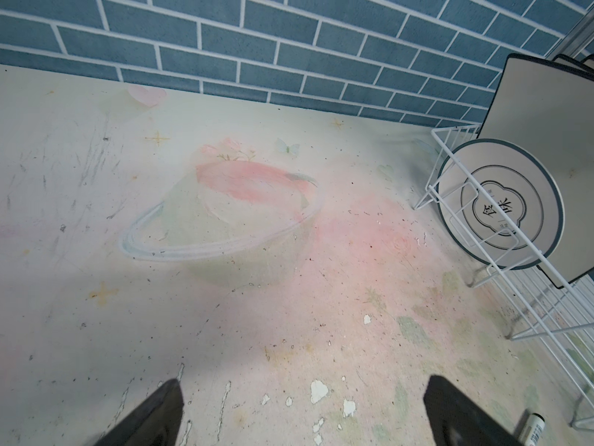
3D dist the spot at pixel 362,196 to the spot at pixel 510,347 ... 29.8 cm
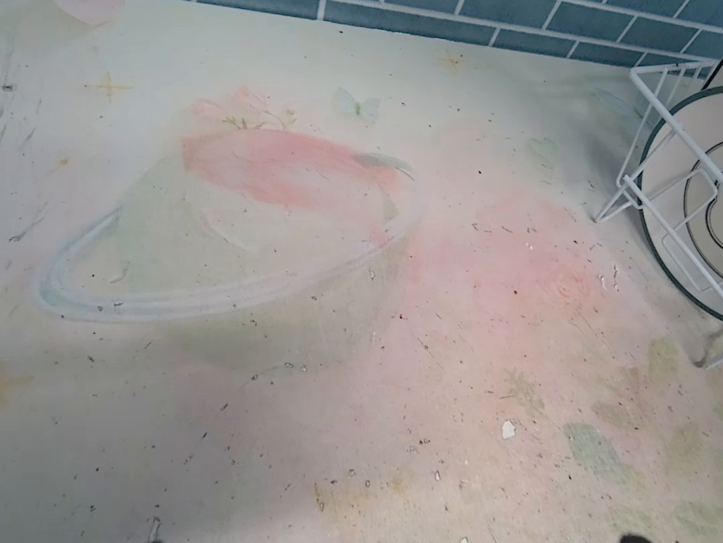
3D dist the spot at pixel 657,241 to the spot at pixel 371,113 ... 28.8 cm
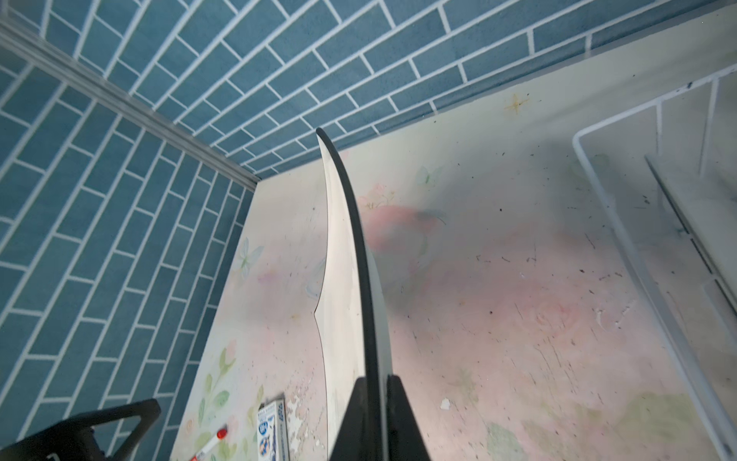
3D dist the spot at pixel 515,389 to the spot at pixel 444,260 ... 15.2 cm
